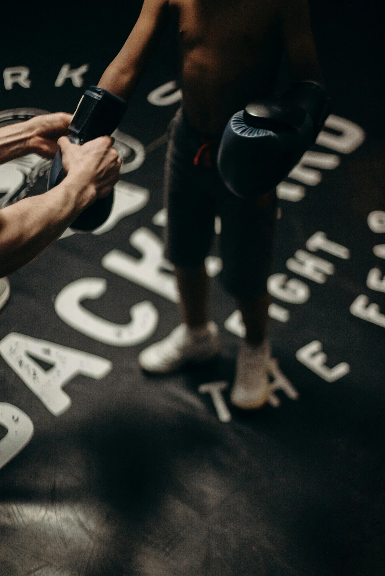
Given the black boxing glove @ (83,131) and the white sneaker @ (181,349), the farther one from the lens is the white sneaker.
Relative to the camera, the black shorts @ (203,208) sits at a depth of 5 feet.
